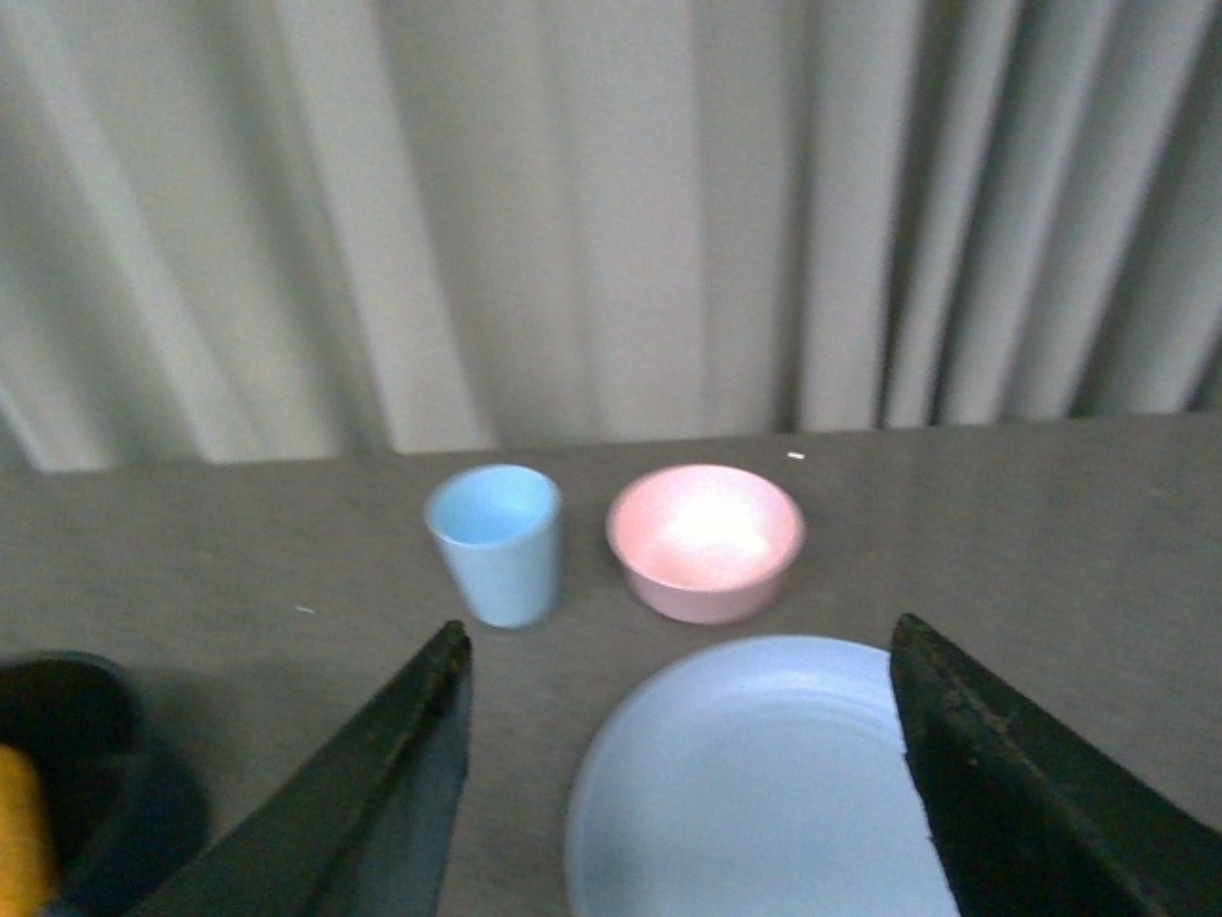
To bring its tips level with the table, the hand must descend 0.290 metres.
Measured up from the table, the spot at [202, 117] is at 0.288 metres.
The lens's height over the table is 0.367 metres.
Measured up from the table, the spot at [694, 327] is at 0.114 metres.
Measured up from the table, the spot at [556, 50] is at 0.308 metres.
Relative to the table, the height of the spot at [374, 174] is 0.246 metres.
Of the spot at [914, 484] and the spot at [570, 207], the spot at [914, 484] is lower.
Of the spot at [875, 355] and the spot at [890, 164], the spot at [890, 164] is higher.
